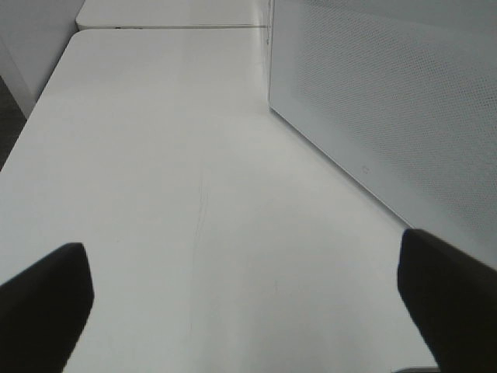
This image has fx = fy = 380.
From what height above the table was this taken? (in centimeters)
roughly 36.0cm

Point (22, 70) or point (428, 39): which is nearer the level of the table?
point (22, 70)

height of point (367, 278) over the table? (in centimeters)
roughly 0.0cm

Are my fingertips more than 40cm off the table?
no

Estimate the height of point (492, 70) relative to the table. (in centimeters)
roughly 20.0cm

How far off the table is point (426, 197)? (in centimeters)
roughly 5.6cm

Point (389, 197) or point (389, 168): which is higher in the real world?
point (389, 168)

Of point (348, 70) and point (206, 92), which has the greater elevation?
point (348, 70)

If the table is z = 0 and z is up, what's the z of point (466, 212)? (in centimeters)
roughly 7.5cm

